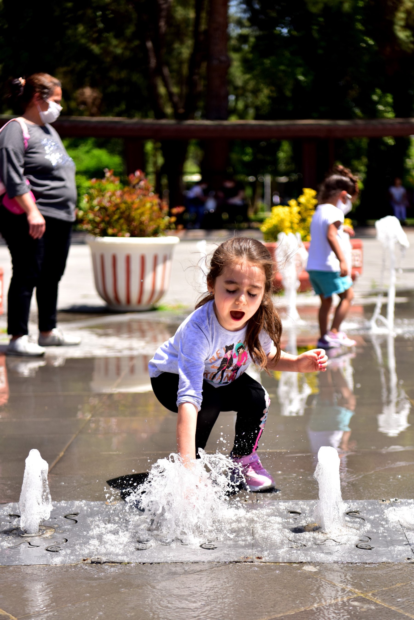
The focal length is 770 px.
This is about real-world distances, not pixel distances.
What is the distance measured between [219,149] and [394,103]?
896 cm

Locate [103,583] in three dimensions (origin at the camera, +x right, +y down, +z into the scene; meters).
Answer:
(-0.33, 0.88, 2.49)

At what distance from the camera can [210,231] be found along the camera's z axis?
24891mm

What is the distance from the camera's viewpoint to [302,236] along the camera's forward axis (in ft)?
33.9

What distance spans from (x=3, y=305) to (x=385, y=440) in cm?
617

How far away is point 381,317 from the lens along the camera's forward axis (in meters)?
7.43

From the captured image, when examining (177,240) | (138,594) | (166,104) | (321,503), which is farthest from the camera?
(166,104)

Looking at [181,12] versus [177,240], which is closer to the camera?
[177,240]

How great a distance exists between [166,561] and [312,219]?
4300 mm

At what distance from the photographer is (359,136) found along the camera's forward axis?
25.6m

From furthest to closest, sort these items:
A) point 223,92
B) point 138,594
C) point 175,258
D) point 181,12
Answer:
point 181,12
point 223,92
point 175,258
point 138,594

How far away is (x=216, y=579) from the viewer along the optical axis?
8.21 ft

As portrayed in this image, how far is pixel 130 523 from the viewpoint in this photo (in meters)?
2.98

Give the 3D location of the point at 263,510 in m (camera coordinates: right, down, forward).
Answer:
(0.23, 0.81, 3.13)

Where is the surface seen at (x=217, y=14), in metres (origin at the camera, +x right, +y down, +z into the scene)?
(0.35, -10.07, 26.31)

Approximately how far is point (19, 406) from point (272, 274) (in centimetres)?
229

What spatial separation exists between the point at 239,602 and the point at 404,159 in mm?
33522

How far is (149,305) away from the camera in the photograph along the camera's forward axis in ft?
29.8

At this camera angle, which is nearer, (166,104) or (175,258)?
(175,258)

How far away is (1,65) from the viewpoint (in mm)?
27094

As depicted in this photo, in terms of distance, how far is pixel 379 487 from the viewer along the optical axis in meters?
3.37

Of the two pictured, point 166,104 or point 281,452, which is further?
point 166,104

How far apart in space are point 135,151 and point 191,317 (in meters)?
22.3
